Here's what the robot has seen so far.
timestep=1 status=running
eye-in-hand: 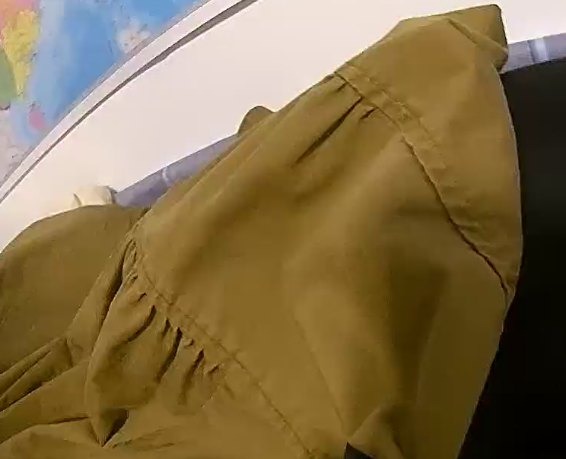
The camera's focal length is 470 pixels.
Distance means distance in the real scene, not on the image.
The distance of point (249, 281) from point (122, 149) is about 0.400 m.
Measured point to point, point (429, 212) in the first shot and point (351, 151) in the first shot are 0.038 m apart.
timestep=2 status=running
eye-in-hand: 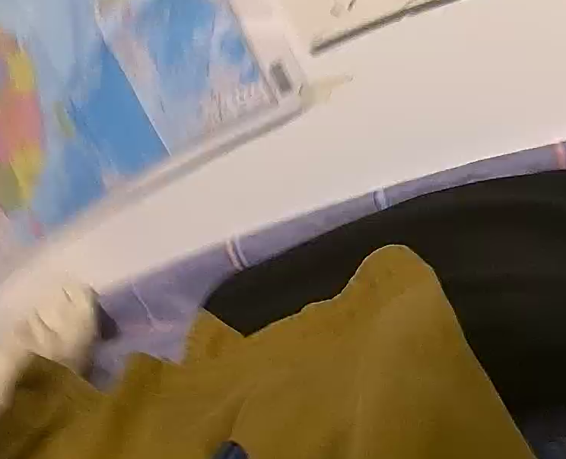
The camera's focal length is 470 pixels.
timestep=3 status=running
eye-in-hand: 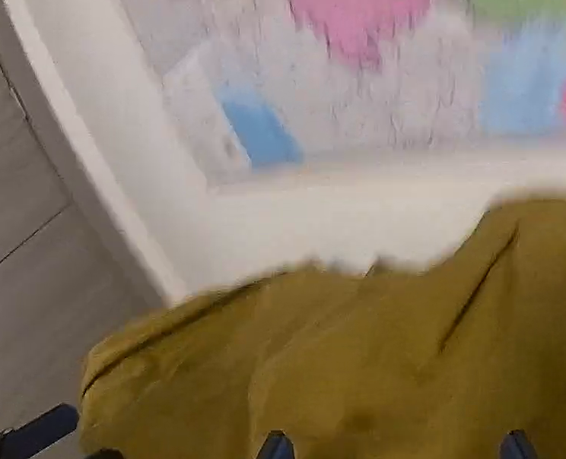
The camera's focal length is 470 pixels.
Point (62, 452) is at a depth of 1.126 m.
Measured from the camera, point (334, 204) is 0.395 m away.
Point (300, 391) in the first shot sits 0.125 m from the camera.
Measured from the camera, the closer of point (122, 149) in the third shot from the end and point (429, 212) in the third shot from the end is point (429, 212) in the third shot from the end.
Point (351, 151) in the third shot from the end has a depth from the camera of 0.146 m.
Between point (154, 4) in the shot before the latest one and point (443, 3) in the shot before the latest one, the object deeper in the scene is point (154, 4) in the shot before the latest one.
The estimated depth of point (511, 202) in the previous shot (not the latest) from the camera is 0.274 m.
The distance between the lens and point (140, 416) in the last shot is 0.296 m.
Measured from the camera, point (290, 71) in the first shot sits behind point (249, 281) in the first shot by 0.207 m.
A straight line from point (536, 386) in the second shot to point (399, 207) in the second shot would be 0.181 m long.
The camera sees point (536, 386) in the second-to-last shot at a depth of 0.186 m.
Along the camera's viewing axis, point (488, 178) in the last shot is 0.238 m out.
